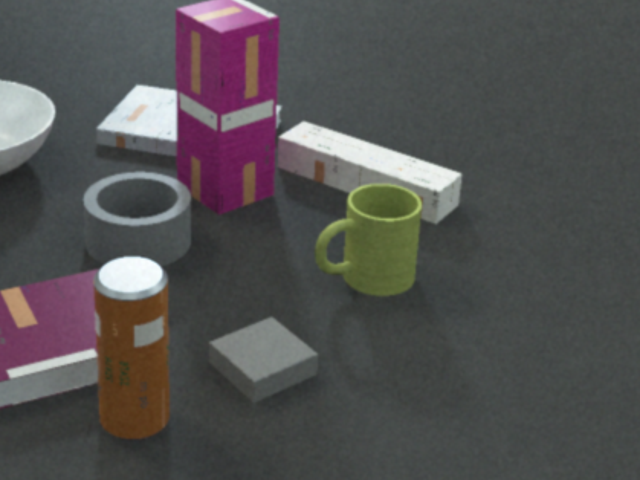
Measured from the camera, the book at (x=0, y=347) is 38.5 in away.
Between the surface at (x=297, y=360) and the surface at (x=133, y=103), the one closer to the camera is the surface at (x=297, y=360).
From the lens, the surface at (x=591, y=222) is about 49.0 in away.
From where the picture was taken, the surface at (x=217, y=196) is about 47.7 in away.
